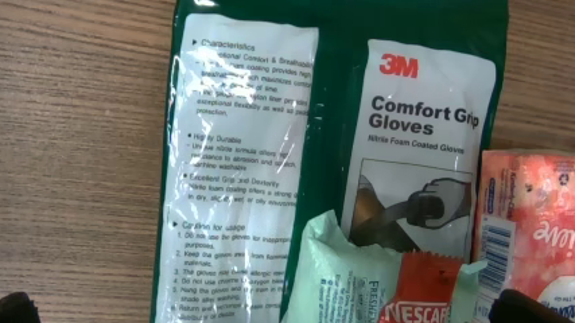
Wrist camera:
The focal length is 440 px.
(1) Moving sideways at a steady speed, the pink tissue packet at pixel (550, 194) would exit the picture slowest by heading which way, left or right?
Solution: Left.
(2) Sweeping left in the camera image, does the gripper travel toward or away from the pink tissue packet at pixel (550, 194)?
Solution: Away from.
